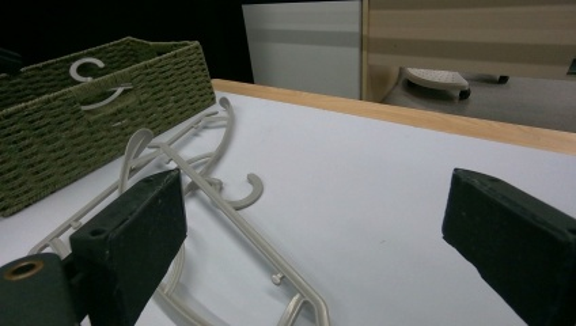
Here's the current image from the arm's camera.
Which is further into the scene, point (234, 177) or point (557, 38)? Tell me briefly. Looks like point (557, 38).
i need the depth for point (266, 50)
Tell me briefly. Depth: 167.3 cm.
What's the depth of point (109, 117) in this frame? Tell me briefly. Roughly 43.7 cm.
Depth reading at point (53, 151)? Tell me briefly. Maybe 39.3 cm.
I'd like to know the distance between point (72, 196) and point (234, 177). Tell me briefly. Around 22.1 cm, point to point.
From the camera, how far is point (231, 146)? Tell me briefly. I'd estimate 45.0 cm.
